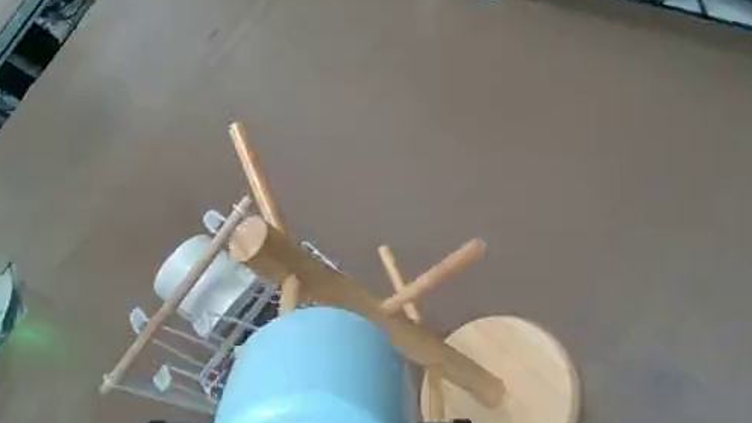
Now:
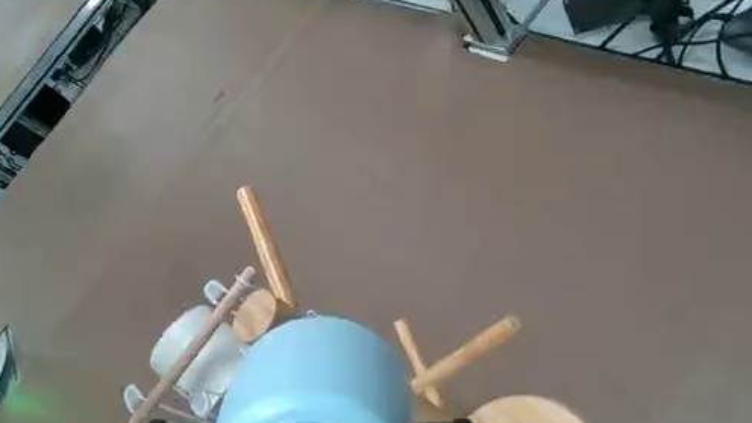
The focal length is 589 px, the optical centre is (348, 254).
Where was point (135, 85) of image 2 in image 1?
[128, 23]
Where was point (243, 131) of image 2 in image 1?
[237, 69]
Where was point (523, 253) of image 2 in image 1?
[505, 187]
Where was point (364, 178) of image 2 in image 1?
[356, 115]
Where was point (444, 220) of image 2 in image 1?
[432, 156]
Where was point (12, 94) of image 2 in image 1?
[1, 32]
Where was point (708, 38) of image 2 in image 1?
out of view
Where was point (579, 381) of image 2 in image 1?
[551, 303]
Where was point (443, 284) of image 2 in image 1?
[429, 216]
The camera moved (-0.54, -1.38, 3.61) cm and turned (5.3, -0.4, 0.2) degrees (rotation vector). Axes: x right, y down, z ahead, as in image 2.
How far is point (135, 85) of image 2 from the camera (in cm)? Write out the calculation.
Same point in image 1: (128, 23)
Lens distortion: small
Corrected for the turn = (128, 23) rotated by (-5.3, 0.4, -0.2) degrees = (139, 85)
Shift in x = 139 − 135 = 4 px, too small to triangulate
Estimated depth ≈ 145.1 cm
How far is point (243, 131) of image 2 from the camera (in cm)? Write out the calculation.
Same point in image 1: (237, 69)
Lens distortion: small
Corrected for the turn = (237, 69) rotated by (-5.3, 0.4, -0.2) degrees = (243, 128)
Shift in y = 128 − 131 = -3 px, too small to triangulate
Estimated depth ≈ 103.5 cm
